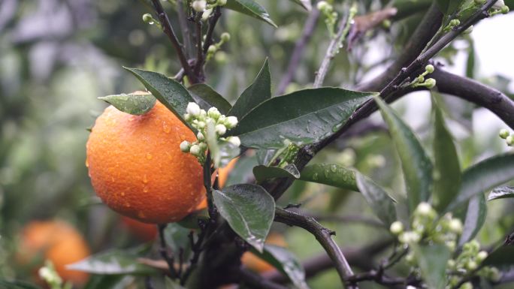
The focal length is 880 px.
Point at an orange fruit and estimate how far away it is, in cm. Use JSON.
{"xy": [144, 164], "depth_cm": 50.9}
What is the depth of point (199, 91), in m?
0.525
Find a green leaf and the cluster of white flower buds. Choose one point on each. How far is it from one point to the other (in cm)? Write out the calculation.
Green leaf: pixel (298, 117), depth ≈ 49.5 cm
Cluster of white flower buds: pixel (429, 227), depth ≈ 43.4 cm
Difference in the image plane ≈ 8.4 cm
Depth difference = 49.5 − 43.4 = 6.1 cm
Total distance = √(difference in the image plane² + depth difference²) = √(8.4² + 6.1²) = 10.4 cm
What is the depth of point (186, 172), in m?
0.516
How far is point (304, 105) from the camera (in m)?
0.493
